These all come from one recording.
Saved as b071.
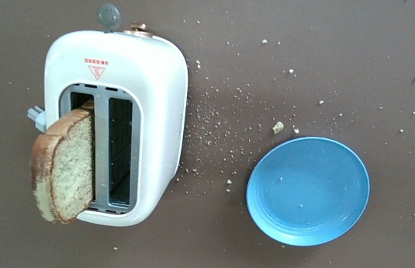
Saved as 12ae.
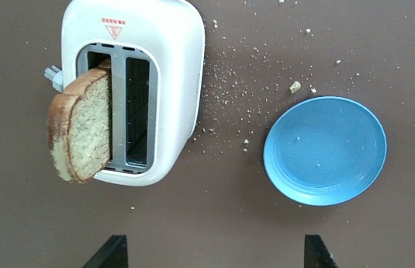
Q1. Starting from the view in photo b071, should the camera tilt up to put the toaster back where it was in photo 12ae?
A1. no

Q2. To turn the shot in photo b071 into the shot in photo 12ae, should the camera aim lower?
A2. yes

